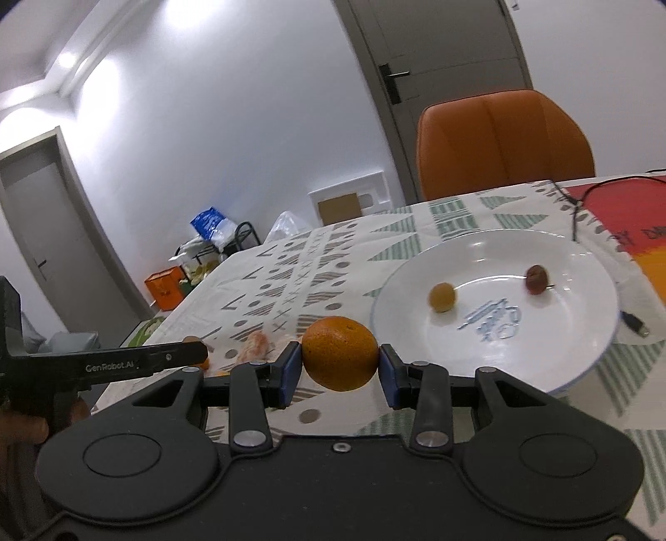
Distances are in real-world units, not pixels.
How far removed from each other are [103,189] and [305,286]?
2.786 metres

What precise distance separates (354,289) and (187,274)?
2111 millimetres

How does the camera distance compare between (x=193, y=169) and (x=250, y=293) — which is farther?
(x=193, y=169)

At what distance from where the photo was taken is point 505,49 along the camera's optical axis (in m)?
1.130

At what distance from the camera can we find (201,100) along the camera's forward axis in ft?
5.229

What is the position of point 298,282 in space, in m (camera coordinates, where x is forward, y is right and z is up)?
(0.432, -0.061, -0.011)

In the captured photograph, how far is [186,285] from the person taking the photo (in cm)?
213.7

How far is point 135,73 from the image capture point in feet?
4.949

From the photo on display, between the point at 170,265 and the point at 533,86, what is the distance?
112.75 inches

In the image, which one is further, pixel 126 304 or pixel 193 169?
pixel 126 304

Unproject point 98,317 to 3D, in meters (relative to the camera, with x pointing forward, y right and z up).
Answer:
(2.044, -2.085, -0.369)

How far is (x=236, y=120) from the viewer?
64.56 inches

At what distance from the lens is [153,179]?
195.6 centimetres

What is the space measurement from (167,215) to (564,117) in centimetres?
245.0

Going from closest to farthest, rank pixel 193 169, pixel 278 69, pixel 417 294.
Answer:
pixel 417 294
pixel 278 69
pixel 193 169

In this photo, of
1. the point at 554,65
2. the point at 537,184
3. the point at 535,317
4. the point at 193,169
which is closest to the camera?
the point at 535,317

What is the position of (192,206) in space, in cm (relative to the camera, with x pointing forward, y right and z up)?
(202.0, -107.7, 49.0)

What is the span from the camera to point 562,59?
2.588 feet

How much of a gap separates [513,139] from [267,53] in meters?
1.448

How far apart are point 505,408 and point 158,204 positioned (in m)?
2.538

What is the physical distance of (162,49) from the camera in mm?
1403

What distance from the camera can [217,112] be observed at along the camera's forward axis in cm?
162.7

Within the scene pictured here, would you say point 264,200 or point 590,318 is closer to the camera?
point 590,318
